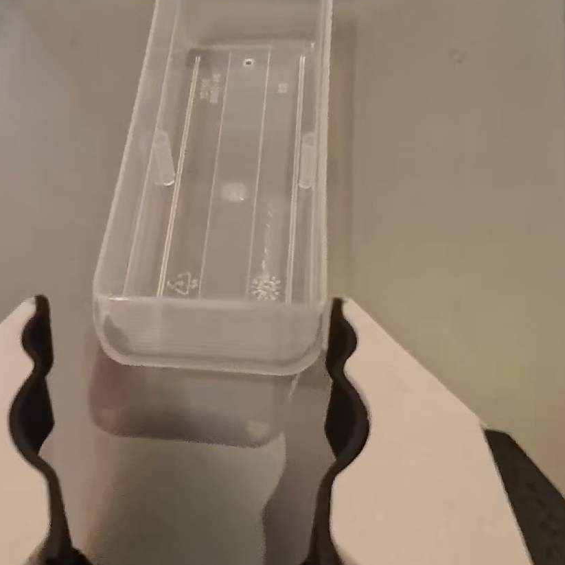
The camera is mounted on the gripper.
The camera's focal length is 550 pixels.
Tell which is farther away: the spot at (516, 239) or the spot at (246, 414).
The spot at (516, 239).
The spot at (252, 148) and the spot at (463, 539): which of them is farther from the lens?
The spot at (252, 148).
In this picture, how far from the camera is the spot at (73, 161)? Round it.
~20 centimetres.
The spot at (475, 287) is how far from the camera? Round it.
~18 centimetres.
